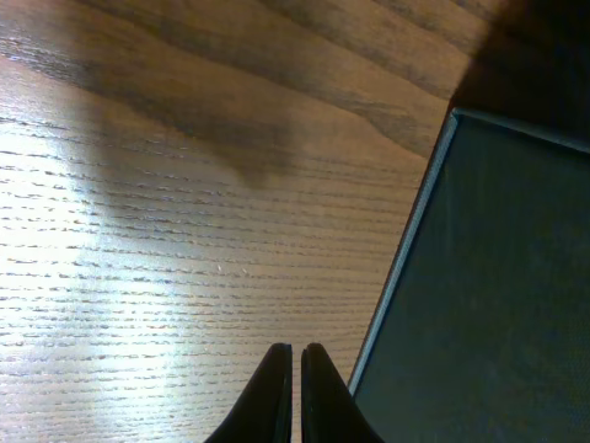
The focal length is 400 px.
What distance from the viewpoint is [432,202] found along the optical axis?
5.37 inches

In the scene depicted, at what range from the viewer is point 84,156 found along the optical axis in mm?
99

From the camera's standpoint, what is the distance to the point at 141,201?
0.357 feet

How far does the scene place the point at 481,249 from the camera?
0.12m

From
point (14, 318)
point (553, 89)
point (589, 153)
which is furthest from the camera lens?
point (553, 89)

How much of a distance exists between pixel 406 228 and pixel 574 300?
0.06 m

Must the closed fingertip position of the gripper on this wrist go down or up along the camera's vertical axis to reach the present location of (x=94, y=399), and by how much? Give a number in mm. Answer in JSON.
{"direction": "down", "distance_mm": 26}

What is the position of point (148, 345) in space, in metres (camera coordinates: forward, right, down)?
(0.131, -0.048, 0.041)

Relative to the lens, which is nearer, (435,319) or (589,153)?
(589,153)

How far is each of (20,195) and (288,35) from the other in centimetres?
7.8

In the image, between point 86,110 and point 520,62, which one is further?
point 520,62

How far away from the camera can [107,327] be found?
0.12 meters

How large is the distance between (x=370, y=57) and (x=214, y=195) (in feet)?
0.19

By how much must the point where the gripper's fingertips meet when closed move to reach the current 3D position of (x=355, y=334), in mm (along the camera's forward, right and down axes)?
(69, 26, 12)

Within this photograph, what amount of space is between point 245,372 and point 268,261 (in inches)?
1.96

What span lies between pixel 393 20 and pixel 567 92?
0.257 ft

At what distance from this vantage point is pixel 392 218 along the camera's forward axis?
0.468ft

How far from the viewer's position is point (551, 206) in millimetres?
98

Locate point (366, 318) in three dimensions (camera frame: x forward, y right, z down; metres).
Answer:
(0.162, 0.029, 0.039)

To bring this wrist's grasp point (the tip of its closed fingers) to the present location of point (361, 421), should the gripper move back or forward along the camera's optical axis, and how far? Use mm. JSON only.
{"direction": "back", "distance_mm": 36}

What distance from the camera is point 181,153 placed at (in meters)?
0.11

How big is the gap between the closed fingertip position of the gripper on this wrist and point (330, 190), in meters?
0.06

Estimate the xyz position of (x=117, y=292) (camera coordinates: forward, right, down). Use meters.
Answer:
(0.119, -0.053, 0.021)

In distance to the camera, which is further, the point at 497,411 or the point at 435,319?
the point at 435,319

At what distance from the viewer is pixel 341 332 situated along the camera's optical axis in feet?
0.53

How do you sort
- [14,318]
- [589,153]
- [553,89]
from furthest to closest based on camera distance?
1. [553,89]
2. [14,318]
3. [589,153]

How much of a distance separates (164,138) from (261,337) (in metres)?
0.08
